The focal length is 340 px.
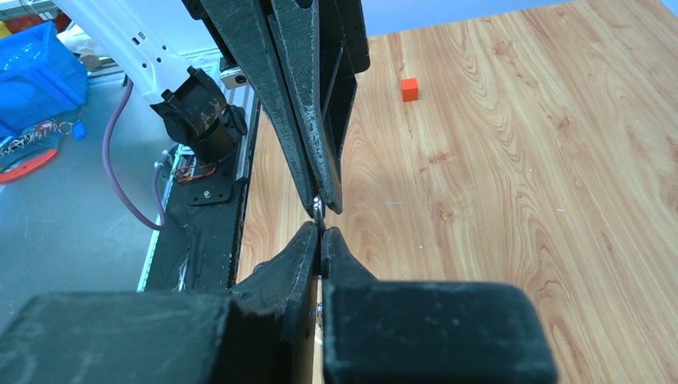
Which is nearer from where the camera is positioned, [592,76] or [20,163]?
[592,76]

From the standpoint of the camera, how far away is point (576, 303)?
356mm

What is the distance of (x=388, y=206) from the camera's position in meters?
0.460

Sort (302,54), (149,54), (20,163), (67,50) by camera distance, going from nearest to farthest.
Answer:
1. (302,54)
2. (149,54)
3. (20,163)
4. (67,50)

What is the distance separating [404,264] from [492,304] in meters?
0.394

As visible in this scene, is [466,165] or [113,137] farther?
[113,137]

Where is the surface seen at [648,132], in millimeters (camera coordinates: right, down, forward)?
(416, -77, 452)

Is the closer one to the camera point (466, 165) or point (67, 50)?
point (466, 165)

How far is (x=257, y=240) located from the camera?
1.535 ft

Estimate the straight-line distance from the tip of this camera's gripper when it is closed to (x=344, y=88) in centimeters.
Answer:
7.4

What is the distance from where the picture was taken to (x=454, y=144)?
1.634ft

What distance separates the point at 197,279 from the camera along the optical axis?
17.68 inches

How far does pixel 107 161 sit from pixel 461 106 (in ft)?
1.594

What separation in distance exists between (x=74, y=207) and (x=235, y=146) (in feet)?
0.941

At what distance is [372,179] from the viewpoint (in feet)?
1.606

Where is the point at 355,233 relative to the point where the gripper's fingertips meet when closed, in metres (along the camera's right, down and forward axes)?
(0.032, 0.038, 0.298)

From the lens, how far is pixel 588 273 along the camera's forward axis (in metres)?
0.370

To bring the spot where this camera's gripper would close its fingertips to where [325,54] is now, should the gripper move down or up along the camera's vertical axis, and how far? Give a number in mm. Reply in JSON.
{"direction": "up", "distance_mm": 80}

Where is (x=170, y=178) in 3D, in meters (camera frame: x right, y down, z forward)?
(-0.269, -0.020, 0.557)

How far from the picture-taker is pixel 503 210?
42.8cm

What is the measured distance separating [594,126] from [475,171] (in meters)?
0.180

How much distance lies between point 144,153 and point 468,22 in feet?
2.118

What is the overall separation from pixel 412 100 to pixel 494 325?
22.21 inches

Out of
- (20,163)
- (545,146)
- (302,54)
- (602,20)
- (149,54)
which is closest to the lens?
(302,54)

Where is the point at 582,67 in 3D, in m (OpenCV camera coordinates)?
(0.389, -0.193, 0.535)

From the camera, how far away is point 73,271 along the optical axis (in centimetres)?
49.2

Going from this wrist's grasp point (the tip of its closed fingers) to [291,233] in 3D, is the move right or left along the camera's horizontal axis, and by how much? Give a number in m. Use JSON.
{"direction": "left", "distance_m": 0.054}
